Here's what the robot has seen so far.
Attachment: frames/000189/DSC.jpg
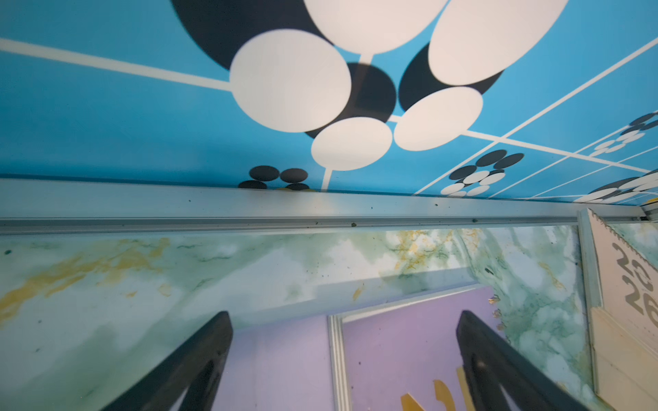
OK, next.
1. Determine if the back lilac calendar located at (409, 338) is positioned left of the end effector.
no
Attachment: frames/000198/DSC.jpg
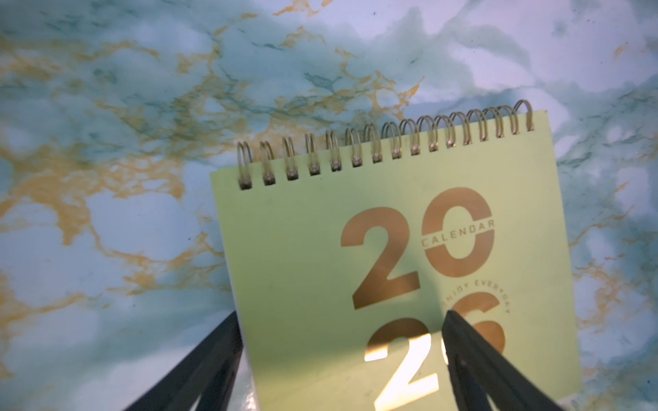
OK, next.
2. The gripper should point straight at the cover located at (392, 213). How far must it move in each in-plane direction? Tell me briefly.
Roughly 22 millimeters to the right and 36 millimeters up.
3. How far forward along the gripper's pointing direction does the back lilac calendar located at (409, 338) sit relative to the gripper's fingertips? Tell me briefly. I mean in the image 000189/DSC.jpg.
37 millimeters forward.
